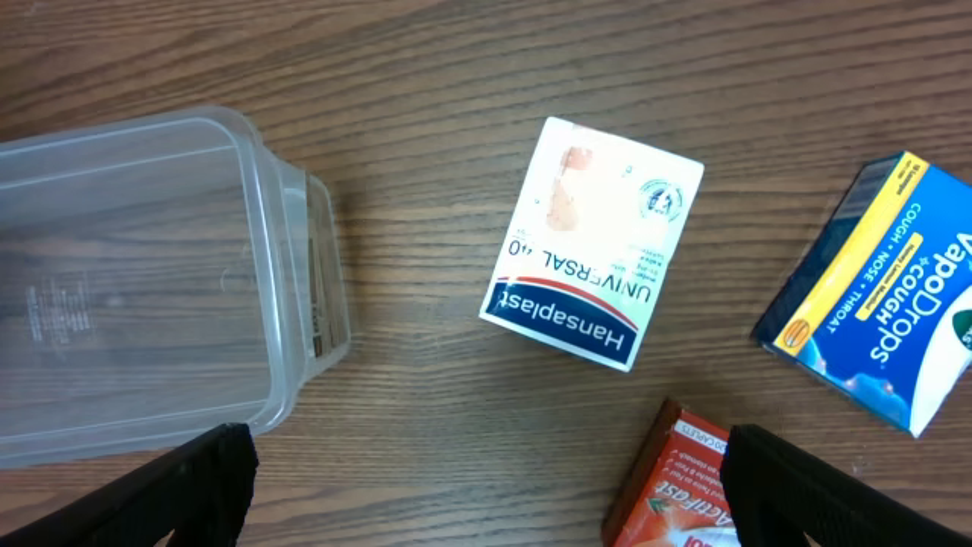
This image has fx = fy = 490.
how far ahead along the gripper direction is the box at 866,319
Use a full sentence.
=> The forward offset of the box at 866,319 from the gripper's fingertips along the approach axis is 13.2 cm.
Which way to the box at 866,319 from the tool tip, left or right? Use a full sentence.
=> In the photo, the box at 866,319 is found to the right of the gripper.
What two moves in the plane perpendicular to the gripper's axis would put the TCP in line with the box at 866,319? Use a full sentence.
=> The in-plane displacement from the gripper axis to the box at 866,319 amounts to 18.3 cm right and 4.7 cm down.
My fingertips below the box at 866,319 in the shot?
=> Yes.
